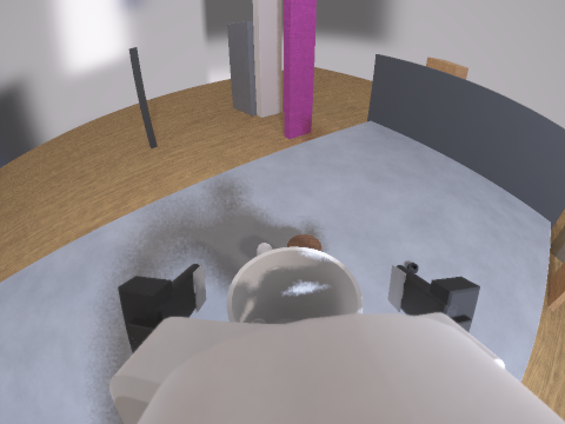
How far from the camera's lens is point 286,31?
160.4 cm

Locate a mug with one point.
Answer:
(292, 287)

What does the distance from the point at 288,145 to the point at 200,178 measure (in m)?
0.802

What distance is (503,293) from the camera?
238 millimetres

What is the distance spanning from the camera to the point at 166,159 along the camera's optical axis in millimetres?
1976

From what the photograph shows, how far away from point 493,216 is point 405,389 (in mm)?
503

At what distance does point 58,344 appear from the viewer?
0.619 ft

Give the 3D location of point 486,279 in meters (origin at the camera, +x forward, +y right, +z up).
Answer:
(0.259, 0.274, -0.092)

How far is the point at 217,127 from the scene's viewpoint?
245.0 centimetres

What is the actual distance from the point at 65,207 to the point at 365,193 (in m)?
2.156

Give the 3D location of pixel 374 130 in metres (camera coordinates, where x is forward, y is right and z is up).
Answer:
(0.604, 0.237, 0.210)

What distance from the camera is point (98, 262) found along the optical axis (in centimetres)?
28.7

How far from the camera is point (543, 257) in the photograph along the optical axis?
0.271 meters

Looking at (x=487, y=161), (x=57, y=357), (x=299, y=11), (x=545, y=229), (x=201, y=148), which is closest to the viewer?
(x=57, y=357)

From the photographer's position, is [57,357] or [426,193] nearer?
[57,357]

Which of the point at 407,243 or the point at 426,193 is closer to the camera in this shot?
the point at 407,243

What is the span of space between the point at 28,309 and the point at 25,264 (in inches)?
64.27

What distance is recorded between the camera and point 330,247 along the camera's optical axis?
0.314m
